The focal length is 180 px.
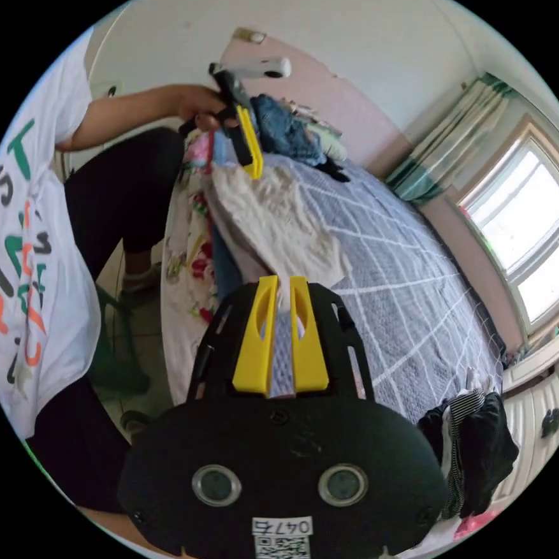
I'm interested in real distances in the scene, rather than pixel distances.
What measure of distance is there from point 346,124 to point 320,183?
1056 millimetres

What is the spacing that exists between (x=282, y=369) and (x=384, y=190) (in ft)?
5.307

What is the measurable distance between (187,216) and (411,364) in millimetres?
576

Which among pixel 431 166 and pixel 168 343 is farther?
pixel 431 166

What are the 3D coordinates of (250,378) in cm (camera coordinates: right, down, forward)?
(-1.1, 3.7, 6.1)

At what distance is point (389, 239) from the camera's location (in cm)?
63.2

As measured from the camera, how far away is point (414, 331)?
0.396m

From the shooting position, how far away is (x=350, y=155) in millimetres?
1311

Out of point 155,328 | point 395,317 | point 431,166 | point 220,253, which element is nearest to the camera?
point 220,253

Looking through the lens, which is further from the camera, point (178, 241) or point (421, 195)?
point (421, 195)

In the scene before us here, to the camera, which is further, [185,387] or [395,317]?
[395,317]

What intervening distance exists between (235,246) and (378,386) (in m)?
0.348

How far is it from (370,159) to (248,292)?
6.349ft

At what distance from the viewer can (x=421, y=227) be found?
1.208m

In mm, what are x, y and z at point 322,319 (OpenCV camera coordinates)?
(20, 19, 82)

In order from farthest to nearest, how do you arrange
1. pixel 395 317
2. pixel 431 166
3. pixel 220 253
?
pixel 431 166
pixel 395 317
pixel 220 253

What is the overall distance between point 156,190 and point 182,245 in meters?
0.198

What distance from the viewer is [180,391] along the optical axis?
0.173 metres

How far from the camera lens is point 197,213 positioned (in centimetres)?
28.5

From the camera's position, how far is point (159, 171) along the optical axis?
0.301 m

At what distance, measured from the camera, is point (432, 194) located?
1.313 metres

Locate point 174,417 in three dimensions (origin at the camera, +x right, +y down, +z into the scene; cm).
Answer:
(-3.5, 4.4, 4.2)

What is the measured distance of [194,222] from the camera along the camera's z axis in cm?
27.8
